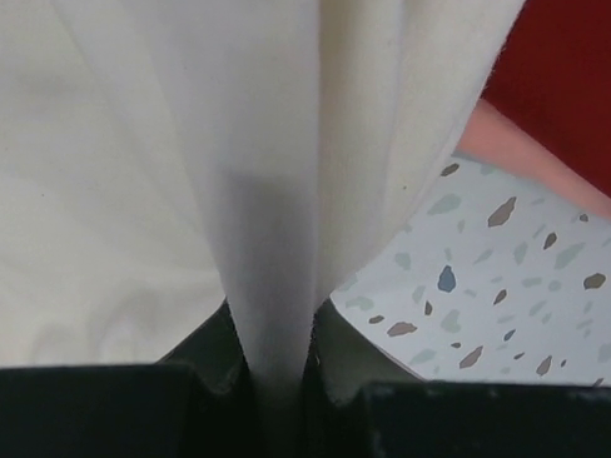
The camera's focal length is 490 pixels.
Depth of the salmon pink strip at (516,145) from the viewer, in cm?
About 22.2cm.
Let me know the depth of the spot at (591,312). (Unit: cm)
Close to 37.9cm.
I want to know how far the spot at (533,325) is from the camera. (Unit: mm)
I'd estimate 367mm.
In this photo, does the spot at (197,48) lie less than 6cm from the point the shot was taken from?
no
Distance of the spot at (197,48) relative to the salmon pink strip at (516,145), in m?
Around 0.161m, point to point.
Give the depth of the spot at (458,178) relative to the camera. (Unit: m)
Estimated at 0.282m.
